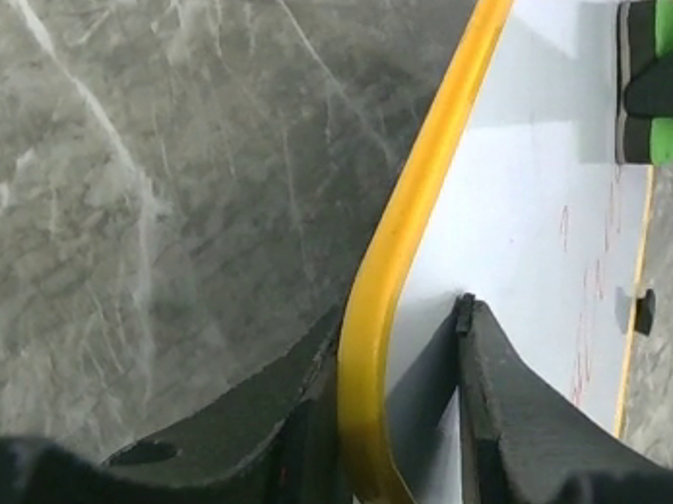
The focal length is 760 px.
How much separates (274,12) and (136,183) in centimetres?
11.0

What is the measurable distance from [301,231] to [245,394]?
0.814 ft

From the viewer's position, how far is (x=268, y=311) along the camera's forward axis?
32.8 centimetres

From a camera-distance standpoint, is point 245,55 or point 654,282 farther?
point 654,282

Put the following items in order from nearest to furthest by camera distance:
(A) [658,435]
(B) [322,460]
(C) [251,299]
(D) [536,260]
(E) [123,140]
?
1. (B) [322,460]
2. (D) [536,260]
3. (E) [123,140]
4. (C) [251,299]
5. (A) [658,435]

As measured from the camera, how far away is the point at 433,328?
133 millimetres

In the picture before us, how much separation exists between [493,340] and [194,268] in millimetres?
213

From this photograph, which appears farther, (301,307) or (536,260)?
(301,307)

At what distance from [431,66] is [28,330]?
0.802 ft

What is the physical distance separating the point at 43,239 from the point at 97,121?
0.163 feet

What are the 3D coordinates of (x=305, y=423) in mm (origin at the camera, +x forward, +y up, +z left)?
(88, -19, 3)

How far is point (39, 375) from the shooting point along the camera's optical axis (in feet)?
0.896

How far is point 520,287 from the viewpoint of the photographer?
19.0cm

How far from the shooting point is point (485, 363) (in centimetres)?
10.5

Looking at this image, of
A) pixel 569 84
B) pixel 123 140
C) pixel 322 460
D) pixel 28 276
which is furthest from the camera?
pixel 123 140

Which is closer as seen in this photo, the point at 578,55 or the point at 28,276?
the point at 578,55

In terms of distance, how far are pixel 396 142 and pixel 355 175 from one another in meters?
0.035

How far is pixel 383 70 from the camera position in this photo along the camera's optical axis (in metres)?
0.390

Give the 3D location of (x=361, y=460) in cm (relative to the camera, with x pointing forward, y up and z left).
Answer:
(11.3, -3.1, -0.4)

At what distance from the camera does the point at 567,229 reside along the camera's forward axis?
0.234 meters

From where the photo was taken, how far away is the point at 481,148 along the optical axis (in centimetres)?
15.0

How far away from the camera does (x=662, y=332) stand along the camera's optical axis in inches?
19.86

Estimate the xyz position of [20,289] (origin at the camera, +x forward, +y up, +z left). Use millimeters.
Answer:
(274, -13, 106)
